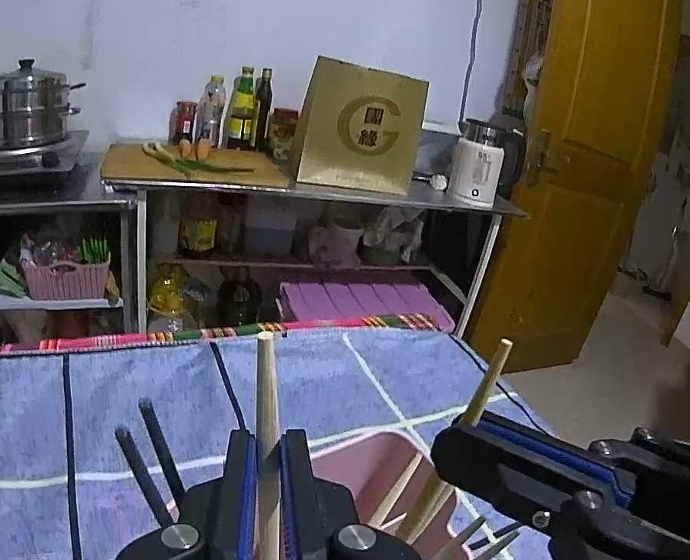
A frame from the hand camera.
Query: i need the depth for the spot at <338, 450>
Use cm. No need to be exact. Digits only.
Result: 25
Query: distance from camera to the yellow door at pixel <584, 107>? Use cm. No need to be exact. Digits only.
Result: 140
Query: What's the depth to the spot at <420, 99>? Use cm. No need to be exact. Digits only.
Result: 112
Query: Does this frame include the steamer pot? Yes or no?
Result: yes
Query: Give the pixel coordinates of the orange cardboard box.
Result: orange cardboard box not visible
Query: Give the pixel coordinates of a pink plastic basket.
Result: <376, 451>
